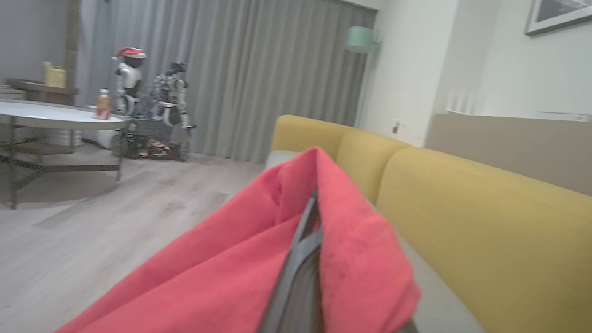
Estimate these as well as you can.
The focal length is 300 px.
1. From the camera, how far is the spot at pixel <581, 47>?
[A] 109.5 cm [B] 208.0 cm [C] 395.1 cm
A
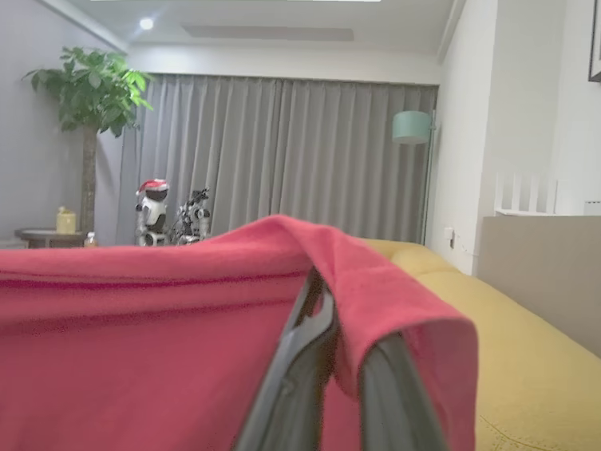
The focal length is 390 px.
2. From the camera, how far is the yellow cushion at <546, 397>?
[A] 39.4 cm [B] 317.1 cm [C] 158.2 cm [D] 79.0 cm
A
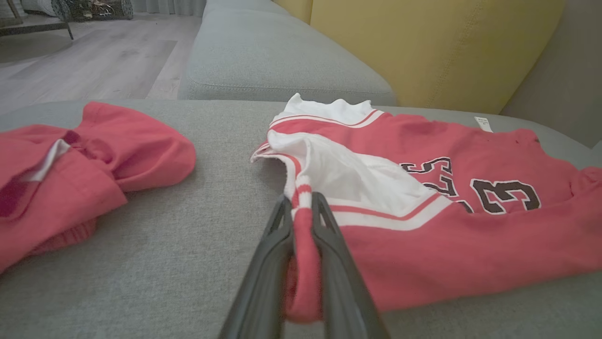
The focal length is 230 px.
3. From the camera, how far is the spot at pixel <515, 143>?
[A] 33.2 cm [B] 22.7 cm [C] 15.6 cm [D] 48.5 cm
A
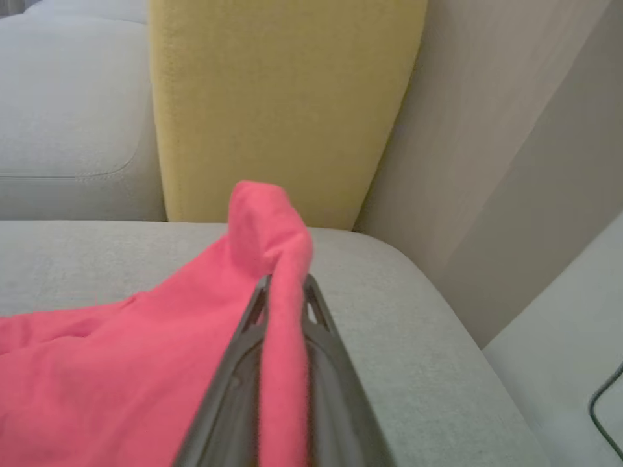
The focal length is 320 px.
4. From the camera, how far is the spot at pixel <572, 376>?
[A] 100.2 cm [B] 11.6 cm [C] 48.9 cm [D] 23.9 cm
C
